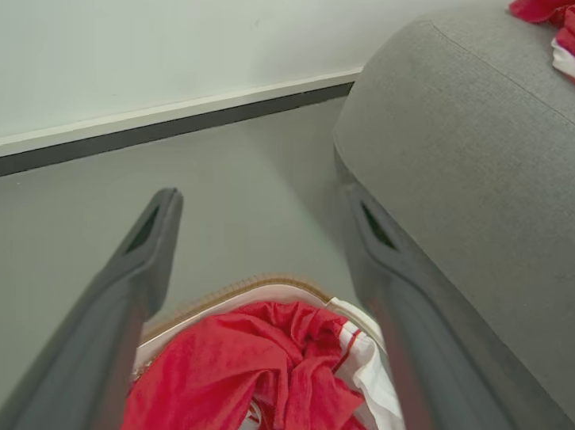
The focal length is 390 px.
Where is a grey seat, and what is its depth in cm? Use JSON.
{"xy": [573, 201], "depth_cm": 34.8}
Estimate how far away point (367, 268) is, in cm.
8.3
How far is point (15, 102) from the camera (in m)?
0.514
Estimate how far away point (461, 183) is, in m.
0.427
